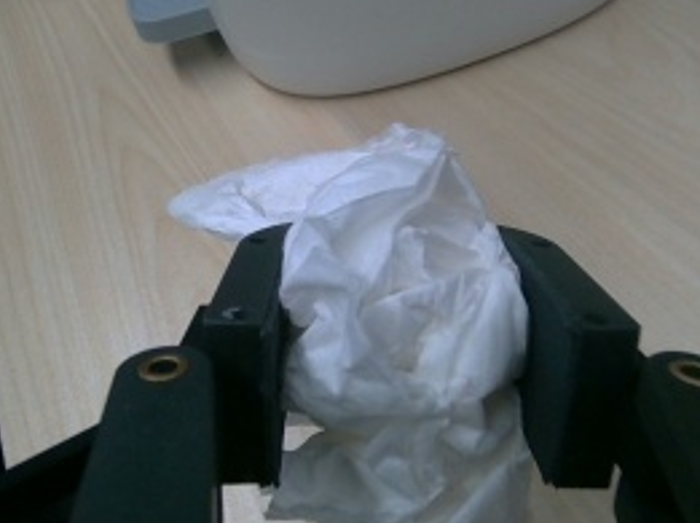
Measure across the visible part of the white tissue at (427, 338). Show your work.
Actual size ~ 3.4 cm
Edge pixels: (286, 382), (524, 308)
Size in the image = sqrt((524 - 286)**2 + (382 - 308)**2) = 249 px
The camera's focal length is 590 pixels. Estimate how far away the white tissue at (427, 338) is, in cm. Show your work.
Depth = focal length * actual size / size in the image = 590 * 3.4 / 249 = 8.1 cm
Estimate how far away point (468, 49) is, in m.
0.211
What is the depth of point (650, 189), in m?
0.176
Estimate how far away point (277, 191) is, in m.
0.111
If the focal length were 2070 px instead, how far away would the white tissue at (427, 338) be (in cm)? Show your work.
Depth = focal length * actual size / size in the image = 2070 * 3.4 / 249 = 28.3 cm
